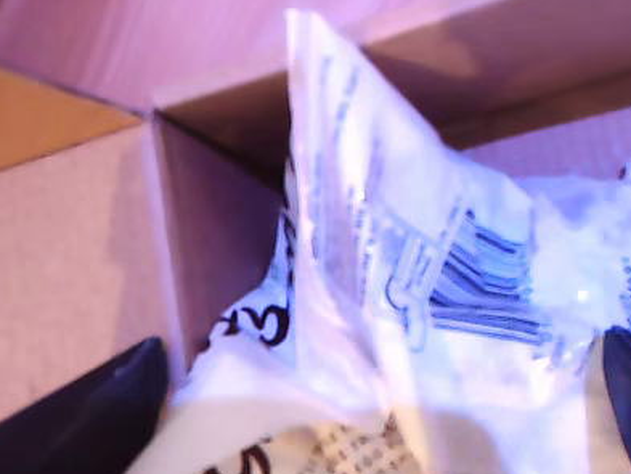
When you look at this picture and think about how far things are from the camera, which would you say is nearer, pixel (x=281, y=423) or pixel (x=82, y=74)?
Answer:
pixel (x=281, y=423)
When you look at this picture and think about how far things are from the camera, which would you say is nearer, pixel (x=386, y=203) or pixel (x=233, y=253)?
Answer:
pixel (x=386, y=203)
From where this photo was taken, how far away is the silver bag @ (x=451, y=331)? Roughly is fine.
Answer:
13 centimeters
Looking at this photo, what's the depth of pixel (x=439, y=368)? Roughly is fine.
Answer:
12 centimeters
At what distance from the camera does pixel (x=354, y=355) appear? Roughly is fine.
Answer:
12 centimeters
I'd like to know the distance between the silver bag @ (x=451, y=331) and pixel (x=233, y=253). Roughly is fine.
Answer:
7 centimeters
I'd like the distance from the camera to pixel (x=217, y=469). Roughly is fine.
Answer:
12 centimeters
